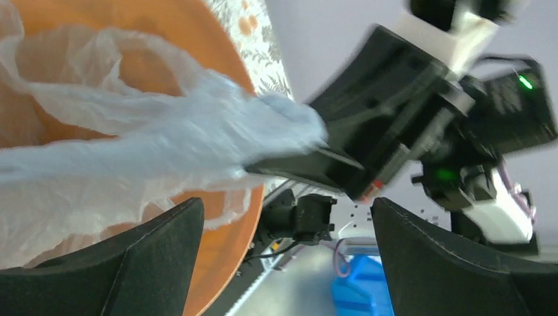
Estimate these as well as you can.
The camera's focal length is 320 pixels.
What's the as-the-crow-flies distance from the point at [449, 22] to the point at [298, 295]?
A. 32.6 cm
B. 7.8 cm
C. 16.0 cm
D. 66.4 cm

D

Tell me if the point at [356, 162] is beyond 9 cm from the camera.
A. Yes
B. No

A

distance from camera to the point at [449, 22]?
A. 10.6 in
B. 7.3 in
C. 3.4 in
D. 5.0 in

B

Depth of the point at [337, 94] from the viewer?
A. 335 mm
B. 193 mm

B

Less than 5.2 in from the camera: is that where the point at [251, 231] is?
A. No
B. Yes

A

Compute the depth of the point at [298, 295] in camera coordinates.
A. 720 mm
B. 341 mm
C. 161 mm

A

